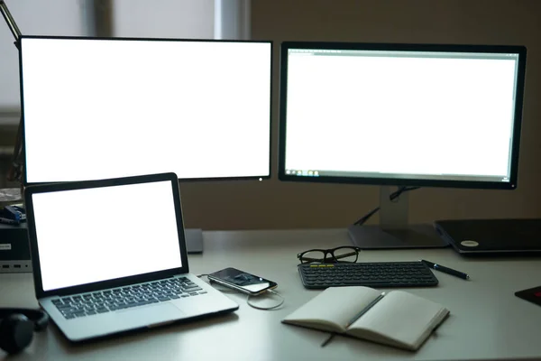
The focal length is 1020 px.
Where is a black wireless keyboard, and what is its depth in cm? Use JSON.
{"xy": [367, 274], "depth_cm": 203.5}
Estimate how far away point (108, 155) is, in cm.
216.7
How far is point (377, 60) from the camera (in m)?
2.206
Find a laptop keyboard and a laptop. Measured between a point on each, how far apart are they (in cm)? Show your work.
Laptop keyboard: pixel (126, 297), depth ≈ 187.2 cm
Laptop: pixel (114, 256), depth ≈ 193.3 cm
Offset in the image plane ≈ 7.6 cm
Depth offset = 193.3 − 187.2 = 6.1 cm
Straight-line distance = √(offset in the image plane² + depth offset²) = √(7.6² + 6.1²) = 9.7 cm
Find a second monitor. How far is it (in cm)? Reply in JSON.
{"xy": [399, 123], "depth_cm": 223.5}
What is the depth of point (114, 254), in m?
1.933
